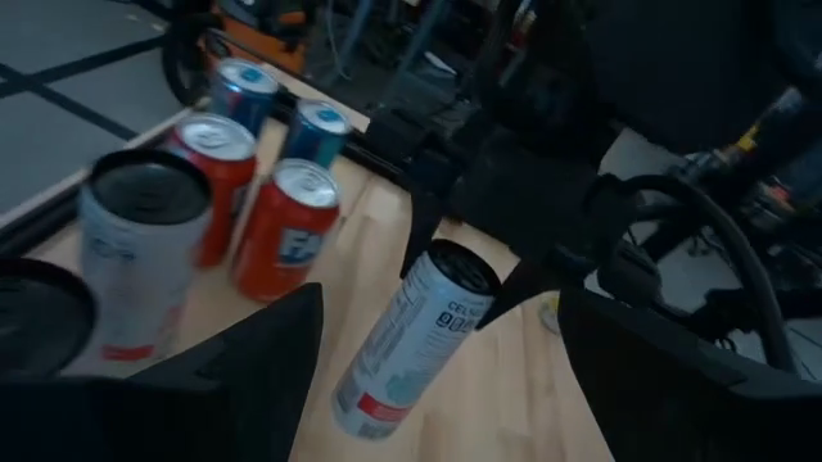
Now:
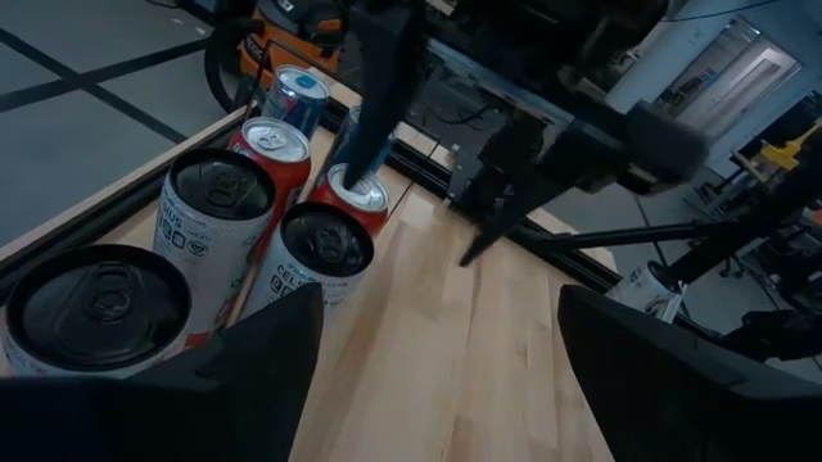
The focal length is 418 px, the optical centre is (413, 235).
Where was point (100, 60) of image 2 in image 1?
[47, 60]
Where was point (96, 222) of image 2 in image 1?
[26, 234]
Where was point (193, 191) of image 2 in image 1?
[116, 197]
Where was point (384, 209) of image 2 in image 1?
[336, 204]
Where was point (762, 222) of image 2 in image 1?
[719, 203]
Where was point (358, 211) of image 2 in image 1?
[306, 207]
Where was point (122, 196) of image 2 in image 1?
[59, 203]
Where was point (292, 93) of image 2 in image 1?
[235, 87]
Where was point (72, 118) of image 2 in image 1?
[18, 122]
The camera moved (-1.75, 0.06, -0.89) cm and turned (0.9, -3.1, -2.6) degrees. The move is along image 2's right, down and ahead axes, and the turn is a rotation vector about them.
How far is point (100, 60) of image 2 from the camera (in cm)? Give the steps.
Same point in image 1: (47, 60)
Lens distortion: small
With the camera's turn undone = (47, 60) rotated by (-0.9, 3.1, 2.6) degrees = (95, 60)
Parallax in x = 95 - 100 = -5 px, too small to triangulate
Depth ≈ 183.1 cm
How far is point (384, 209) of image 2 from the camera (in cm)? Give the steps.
Same point in image 1: (336, 204)
Lens distortion: small
With the camera's turn undone = (336, 204) rotated by (-0.9, 3.1, 2.6) degrees = (361, 208)
Parallax in x = 361 - 384 = -23 px
Pixels from centre = 361 - 413 = -52 px
Depth = (focal length × move right - pixels from centre × move ahead) / parallax = (418 × (-1.75) - (-52) × (-0.89)) / (-23) = (-731.5 - 46.28) / (-23) = -777.78 / (-23) = 33.8 cm
